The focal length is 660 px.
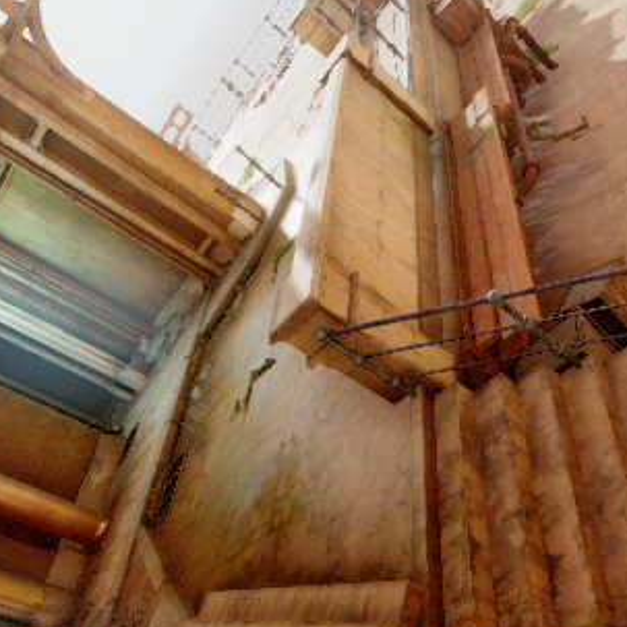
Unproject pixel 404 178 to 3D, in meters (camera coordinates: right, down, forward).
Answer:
(1.05, -1.43, 7.56)

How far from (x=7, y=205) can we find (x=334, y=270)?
30.7 ft

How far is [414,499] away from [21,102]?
9589 mm

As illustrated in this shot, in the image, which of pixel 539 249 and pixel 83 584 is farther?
pixel 83 584

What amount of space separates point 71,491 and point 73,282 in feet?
13.9

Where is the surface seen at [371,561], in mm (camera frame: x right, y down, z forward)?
(412, 1755, 4447)

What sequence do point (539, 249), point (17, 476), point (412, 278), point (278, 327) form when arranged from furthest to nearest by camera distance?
point (17, 476)
point (539, 249)
point (412, 278)
point (278, 327)

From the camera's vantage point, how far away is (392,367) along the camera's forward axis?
511cm

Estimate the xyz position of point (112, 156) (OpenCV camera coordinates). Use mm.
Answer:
(-3107, -2400, 11831)

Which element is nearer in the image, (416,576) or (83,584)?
(416,576)

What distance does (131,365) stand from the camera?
1354cm

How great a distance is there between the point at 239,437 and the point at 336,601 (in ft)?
12.9

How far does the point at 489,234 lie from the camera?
6.77 metres

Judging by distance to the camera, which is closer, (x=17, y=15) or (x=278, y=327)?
(x=278, y=327)

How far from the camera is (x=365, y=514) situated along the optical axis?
485 cm

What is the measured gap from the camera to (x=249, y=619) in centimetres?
514

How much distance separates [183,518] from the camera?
819cm

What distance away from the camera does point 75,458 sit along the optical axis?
448 inches

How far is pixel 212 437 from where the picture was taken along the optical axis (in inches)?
351

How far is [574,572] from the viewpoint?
3.57 meters

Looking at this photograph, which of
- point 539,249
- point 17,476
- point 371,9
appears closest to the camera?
point 539,249

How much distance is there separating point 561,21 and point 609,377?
541 inches

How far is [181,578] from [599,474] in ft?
16.3
